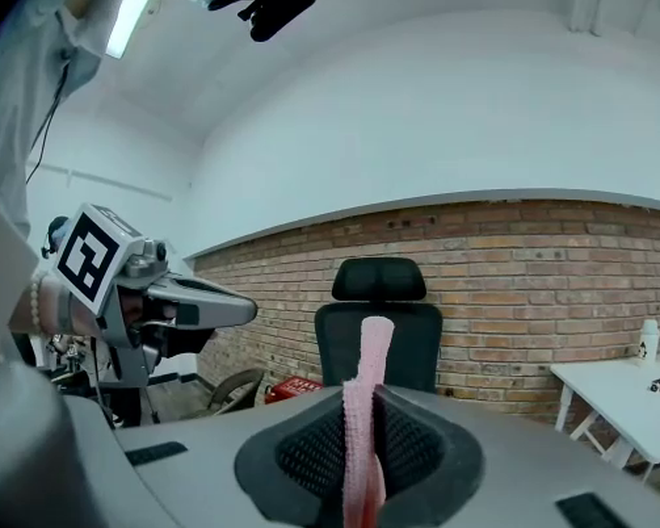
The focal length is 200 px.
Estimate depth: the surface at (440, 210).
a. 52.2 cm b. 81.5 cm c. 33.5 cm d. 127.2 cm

b.

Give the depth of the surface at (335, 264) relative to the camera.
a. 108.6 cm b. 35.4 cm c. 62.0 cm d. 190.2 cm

a.

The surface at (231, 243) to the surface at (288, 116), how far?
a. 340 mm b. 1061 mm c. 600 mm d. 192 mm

b.

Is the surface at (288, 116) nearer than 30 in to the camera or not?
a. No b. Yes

a.

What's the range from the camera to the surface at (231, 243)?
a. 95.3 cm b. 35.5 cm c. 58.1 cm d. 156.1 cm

d.

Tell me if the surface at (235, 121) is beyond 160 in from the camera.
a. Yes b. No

b.

